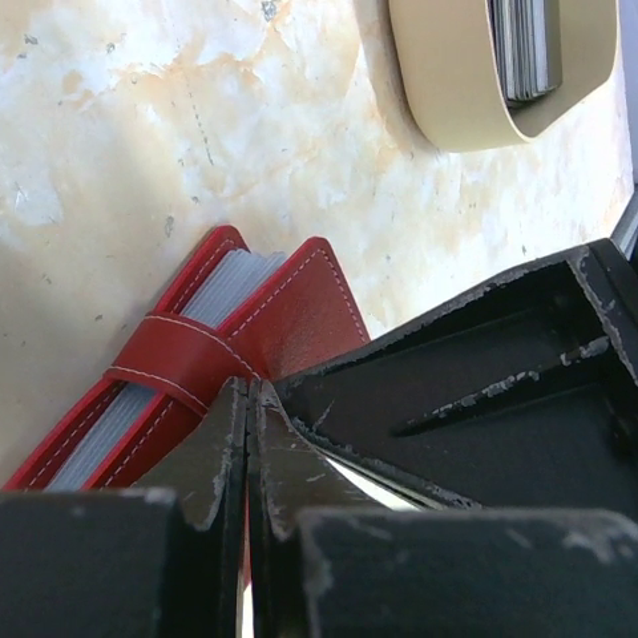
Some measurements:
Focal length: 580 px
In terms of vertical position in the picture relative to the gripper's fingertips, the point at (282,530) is further down.
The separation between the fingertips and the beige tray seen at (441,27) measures 17 cm.
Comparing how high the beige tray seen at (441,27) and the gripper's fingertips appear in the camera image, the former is higher.
